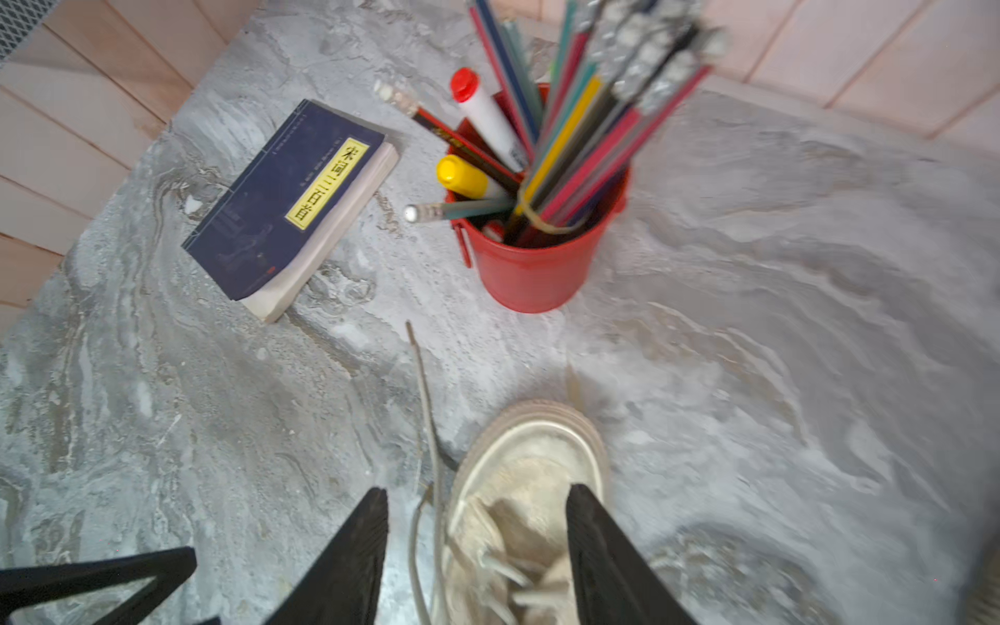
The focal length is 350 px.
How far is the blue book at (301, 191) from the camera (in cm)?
30.6
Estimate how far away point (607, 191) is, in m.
0.182
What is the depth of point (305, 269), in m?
0.309
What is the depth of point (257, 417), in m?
0.291
